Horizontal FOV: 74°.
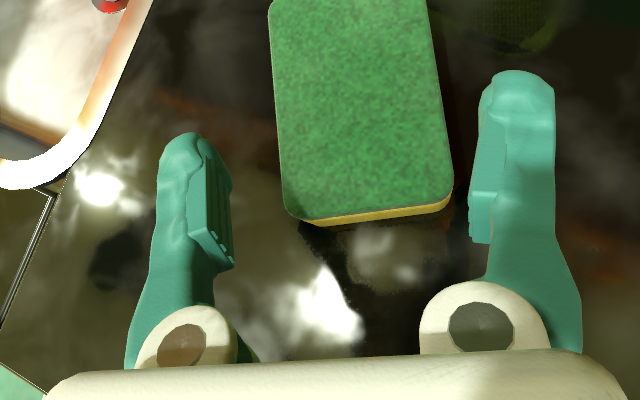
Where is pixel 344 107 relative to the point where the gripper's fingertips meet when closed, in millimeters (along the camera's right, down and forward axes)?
(2, -14, 30)

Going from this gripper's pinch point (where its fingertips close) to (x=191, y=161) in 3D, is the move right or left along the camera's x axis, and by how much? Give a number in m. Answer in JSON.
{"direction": "left", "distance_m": 0.041}

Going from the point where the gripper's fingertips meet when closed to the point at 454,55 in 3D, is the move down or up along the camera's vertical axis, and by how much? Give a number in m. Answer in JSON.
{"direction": "up", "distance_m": 0.042}

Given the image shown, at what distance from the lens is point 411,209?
0.152 metres

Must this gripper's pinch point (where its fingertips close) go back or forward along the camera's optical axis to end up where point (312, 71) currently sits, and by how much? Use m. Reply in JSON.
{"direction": "forward", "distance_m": 0.035}

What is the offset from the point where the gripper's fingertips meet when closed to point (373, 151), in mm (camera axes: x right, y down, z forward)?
(12, 2, 24)

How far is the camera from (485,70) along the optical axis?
17.2 centimetres

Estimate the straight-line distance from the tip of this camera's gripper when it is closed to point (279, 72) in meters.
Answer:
0.053

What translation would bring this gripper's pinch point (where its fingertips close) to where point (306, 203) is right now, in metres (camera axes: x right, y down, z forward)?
(-0.011, 0.020, 0.028)

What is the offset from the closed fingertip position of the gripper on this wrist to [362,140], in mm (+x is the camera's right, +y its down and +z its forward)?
(8, -2, 26)

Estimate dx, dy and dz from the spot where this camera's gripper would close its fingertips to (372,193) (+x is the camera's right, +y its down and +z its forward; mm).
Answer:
(11, 17, 22)

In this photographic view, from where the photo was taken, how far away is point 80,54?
17.65 inches

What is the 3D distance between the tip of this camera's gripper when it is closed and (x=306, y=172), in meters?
0.033

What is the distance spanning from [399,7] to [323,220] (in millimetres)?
82

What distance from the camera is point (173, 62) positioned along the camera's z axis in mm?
213

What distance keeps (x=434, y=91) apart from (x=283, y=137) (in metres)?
0.055

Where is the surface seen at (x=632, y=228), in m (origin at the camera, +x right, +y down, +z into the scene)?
(0.111, 0.010, 0.150)

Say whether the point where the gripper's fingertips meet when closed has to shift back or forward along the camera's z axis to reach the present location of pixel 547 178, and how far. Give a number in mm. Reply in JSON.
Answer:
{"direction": "back", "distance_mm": 40}

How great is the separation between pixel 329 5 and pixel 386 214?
0.268ft

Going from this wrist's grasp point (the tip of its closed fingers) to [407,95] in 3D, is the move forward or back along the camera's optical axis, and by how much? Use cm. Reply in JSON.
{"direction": "forward", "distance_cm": 2.4}
